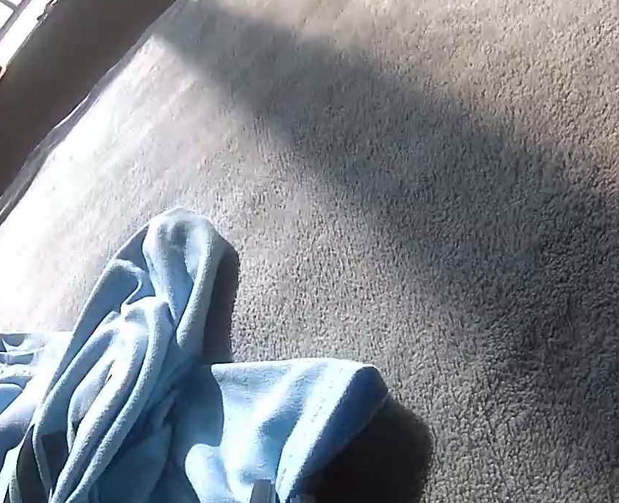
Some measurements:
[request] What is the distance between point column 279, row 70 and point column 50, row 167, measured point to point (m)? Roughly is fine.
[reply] Approx. 0.49 m
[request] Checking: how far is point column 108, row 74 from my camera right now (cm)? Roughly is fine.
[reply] Approx. 76 cm
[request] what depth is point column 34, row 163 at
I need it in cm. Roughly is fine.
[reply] Approx. 80 cm
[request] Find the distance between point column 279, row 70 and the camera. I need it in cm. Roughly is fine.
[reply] Approx. 33 cm
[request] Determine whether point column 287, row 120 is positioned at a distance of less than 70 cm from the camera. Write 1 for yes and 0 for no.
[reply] 1
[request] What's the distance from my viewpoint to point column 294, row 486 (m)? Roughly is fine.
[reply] Approx. 0.12 m
